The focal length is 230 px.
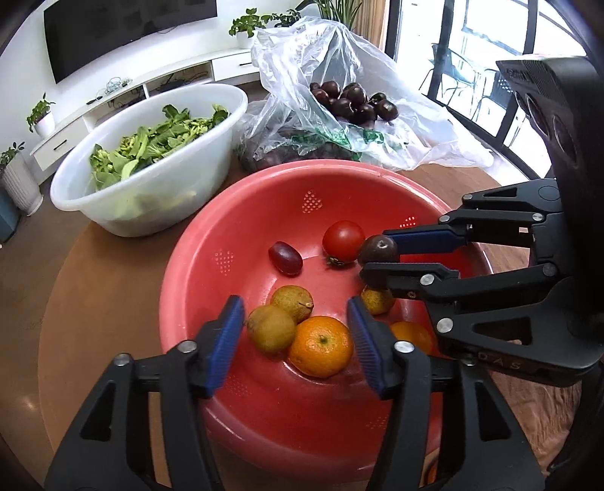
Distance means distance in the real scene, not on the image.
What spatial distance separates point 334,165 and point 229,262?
0.101m

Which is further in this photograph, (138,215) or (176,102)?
(176,102)

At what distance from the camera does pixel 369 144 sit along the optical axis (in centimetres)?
19.1

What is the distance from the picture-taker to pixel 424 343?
0.111 metres

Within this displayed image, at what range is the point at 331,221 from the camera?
182 mm

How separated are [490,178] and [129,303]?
49.8cm

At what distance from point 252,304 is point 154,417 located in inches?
4.55

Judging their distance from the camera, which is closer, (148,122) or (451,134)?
(451,134)

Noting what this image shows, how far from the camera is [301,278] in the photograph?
171 mm

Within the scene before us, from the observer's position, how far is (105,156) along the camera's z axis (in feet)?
0.680

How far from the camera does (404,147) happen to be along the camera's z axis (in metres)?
0.211

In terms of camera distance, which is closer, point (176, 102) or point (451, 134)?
point (451, 134)

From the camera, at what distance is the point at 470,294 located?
0.241 feet

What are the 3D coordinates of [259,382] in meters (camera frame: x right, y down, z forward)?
(-0.020, 0.081, 0.117)

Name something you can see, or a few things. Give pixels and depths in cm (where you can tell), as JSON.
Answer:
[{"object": "red bowl", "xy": [340, 166], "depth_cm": 16.3}, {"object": "red tomato", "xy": [344, 242], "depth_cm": 16.3}, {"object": "round brown table", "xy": [94, 302]}, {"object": "clear plastic bag", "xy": [415, 125]}, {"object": "dark grape", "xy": [285, 258], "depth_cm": 16.5}]

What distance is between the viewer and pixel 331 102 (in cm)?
25.7

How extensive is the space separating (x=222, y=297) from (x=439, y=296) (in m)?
0.119

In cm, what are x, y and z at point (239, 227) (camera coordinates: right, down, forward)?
(-3.6, -0.9, 14.9)
